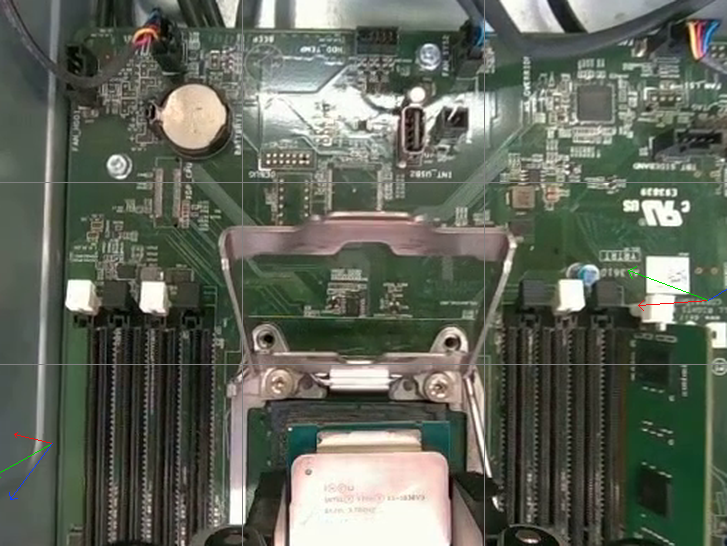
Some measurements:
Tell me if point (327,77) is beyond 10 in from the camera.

Nope.

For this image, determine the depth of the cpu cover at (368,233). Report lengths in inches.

Approx. 7 in.

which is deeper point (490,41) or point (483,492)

Point (490,41).

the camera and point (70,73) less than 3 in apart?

Nope.

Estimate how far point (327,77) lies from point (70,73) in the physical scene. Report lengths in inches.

Approx. 3 in.

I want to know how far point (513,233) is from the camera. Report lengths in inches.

Approx. 7 in.

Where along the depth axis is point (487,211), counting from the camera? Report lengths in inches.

Approx. 7 in.

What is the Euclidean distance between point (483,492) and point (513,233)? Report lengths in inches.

Approx. 3 in.

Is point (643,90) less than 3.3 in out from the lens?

Nope.

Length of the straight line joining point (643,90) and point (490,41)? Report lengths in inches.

Approx. 2 in.

